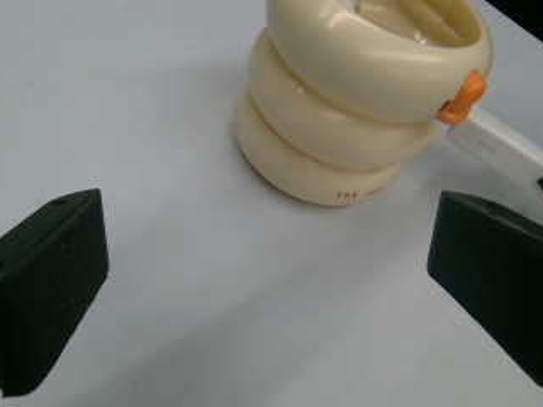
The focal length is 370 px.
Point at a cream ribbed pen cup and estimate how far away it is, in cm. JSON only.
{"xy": [365, 66], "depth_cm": 13.6}
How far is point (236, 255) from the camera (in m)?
0.180
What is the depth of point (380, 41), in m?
0.133
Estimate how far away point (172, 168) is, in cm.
19.9
